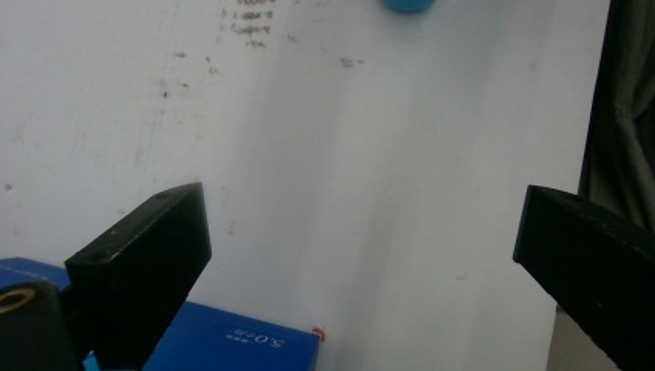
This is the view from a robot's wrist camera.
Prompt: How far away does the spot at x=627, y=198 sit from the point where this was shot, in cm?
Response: Roughly 31.3 cm.

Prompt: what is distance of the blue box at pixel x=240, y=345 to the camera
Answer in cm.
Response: Roughly 19.1 cm.

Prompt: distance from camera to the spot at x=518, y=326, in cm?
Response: Roughly 21.4 cm.

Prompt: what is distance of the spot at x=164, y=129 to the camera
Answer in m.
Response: Roughly 0.249 m.

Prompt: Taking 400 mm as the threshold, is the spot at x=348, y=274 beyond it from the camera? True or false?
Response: False.

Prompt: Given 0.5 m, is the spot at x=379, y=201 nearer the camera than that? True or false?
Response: True.

